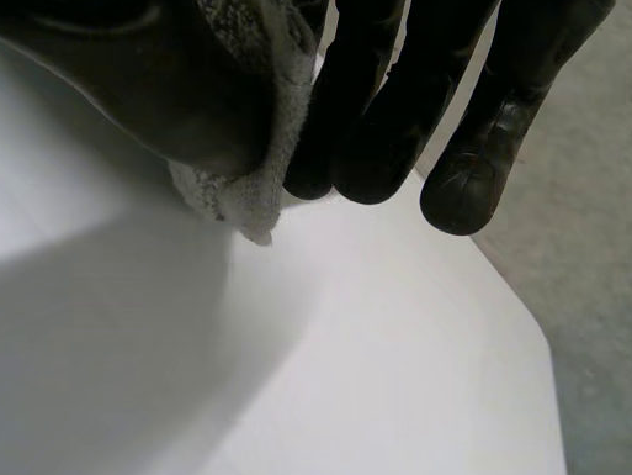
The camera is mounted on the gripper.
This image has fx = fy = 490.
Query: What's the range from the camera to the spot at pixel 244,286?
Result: That's 240 mm.
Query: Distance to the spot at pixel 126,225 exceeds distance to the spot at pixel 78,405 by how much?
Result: Something like 55 mm.
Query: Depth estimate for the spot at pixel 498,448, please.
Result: Looks like 350 mm.
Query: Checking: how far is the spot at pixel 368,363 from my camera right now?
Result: About 282 mm.
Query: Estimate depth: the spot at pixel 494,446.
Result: About 348 mm from the camera.
